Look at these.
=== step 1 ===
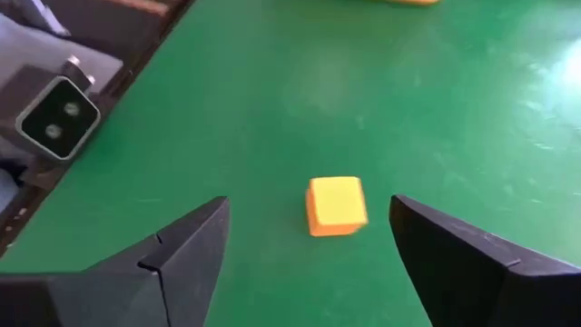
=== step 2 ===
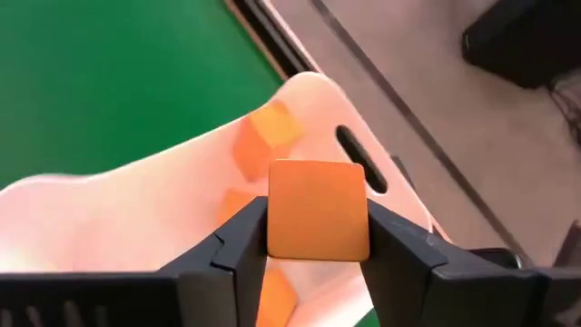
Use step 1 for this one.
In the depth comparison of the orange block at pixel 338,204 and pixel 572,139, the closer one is the orange block at pixel 338,204.
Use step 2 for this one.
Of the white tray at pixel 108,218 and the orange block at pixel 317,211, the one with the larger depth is the white tray.
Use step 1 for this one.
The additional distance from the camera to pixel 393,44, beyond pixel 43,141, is 106 mm.
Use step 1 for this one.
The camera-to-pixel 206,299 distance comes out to 84 mm.
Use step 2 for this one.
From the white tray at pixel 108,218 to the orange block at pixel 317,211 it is 148 mm.
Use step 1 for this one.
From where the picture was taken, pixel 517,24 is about 316 mm away.
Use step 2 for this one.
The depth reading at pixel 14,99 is 213 mm.
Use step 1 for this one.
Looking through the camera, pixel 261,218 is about 201 mm away.
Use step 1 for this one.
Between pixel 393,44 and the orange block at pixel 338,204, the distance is 193 mm.
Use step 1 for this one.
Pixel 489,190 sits 222 mm from the camera.
